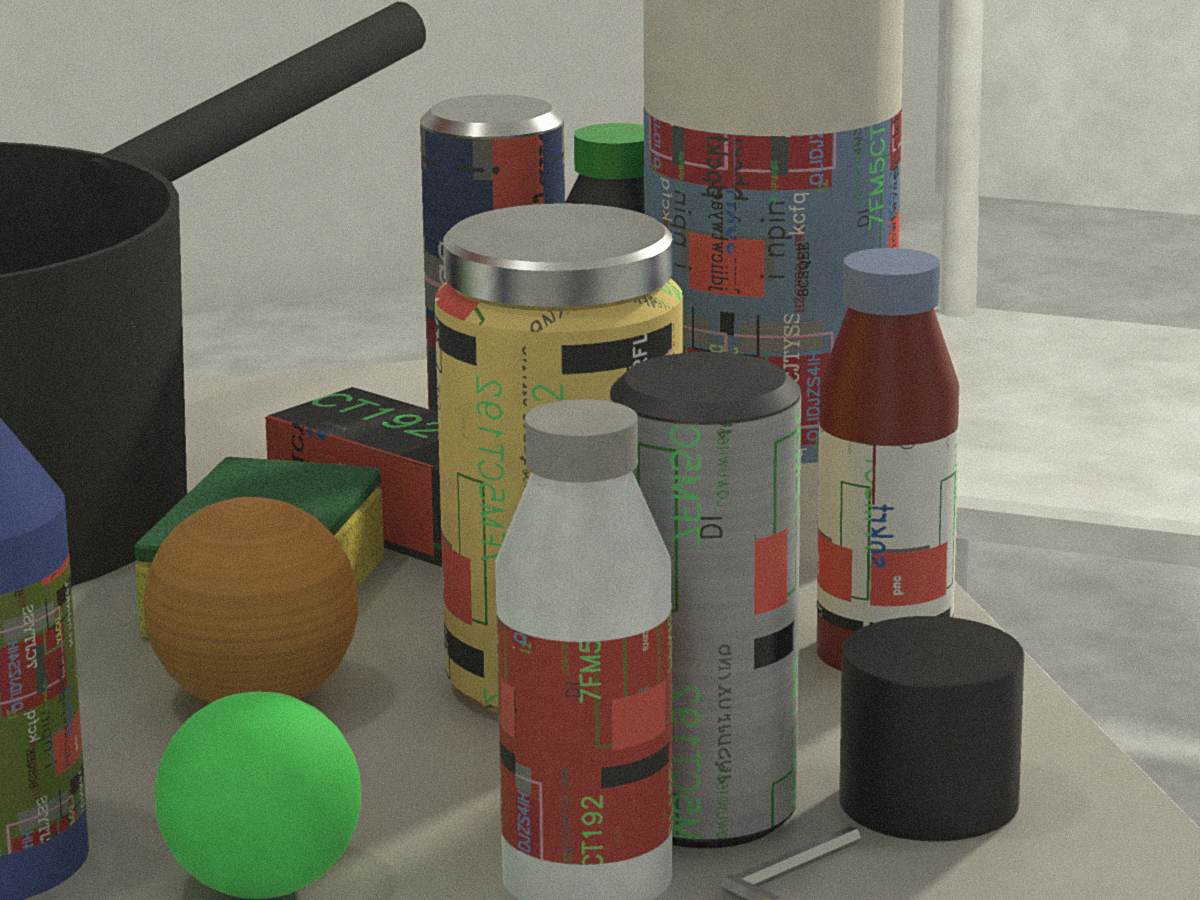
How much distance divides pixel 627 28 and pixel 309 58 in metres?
2.974

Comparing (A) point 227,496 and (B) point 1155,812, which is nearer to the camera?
(B) point 1155,812

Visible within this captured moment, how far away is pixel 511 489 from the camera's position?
993mm

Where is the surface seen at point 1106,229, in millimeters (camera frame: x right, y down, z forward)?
(681, -296, 4437)

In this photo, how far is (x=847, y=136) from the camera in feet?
3.587

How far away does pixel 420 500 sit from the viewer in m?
1.145

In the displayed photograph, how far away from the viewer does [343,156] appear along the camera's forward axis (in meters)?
4.136

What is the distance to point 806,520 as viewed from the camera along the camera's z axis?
113.3 centimetres

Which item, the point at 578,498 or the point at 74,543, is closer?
the point at 578,498

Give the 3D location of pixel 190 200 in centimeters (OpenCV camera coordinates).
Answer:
(-50.5, -30.8, 406.9)

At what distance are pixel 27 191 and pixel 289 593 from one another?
1.040 feet

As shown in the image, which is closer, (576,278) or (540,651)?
(540,651)

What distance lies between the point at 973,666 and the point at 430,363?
358 millimetres

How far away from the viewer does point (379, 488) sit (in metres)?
1.145

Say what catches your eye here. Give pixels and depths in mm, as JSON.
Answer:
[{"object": "bottle", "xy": [886, 452], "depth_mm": 1027}, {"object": "hex key", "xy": [786, 865], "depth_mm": 922}]

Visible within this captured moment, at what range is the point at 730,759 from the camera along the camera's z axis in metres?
0.927

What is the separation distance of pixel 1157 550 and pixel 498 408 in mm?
1190

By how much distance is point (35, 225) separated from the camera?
1.258 meters
